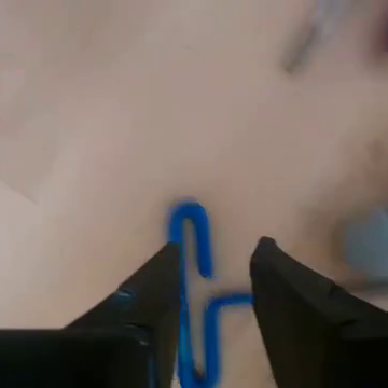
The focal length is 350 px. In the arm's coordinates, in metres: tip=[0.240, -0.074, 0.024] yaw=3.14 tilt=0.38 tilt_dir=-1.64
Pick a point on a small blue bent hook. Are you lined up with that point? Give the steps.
Small blue bent hook: pixel (204, 246)
Where the gripper would land: (206, 246)
Gap right in the image: about -0.001 m
Gap up in the image: about 0.000 m
Image right, in the arm's axes = (cos(yaw), sin(yaw)) = (cos(3.14), sin(3.14)) = (-1.000, 0.002)
Image up, in the arm's axes = (-sin(yaw), cos(yaw)) = (-0.002, -1.000)
Move = gap right * image right + gap up * image up = -0.001 * (-1.000, 0.002) + 0.000 * (-0.002, -1.000) = (0.001, 0.000) m
Goal = tip + move = (0.240, -0.074) + (0.001, 0.000) = (0.241, -0.074) m
Distance to move = sqrt(0.001^2 + 0.000^2) = 0.001 m
Lined up (within 0.02 m)? 0.001 < 0.02, so yes
